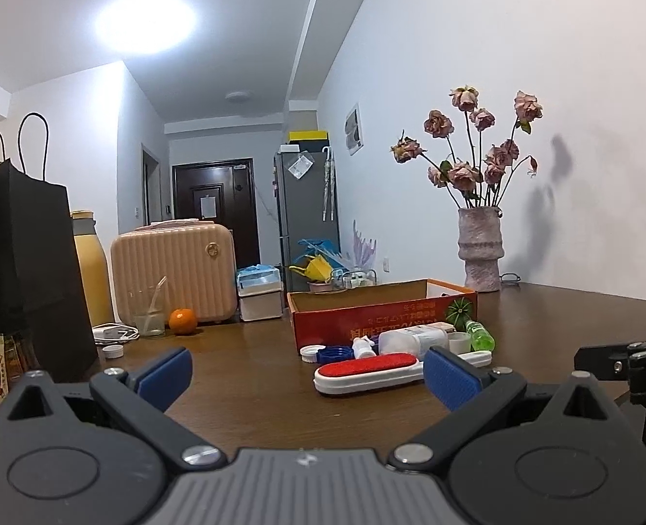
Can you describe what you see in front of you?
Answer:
I see a brown table in a white-walled home, with a red box, small bottles, a suitcase, a black bag and a vase of flowers on it, and my open gripper in the foreground.
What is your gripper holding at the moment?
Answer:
Nothing, it's empty.
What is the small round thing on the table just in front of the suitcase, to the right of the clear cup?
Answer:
It is an orange fruit.
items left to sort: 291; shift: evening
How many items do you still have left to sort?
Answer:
291 items
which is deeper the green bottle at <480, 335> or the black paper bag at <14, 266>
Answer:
The green bottle
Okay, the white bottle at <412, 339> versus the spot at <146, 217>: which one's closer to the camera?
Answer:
The white bottle at <412, 339>
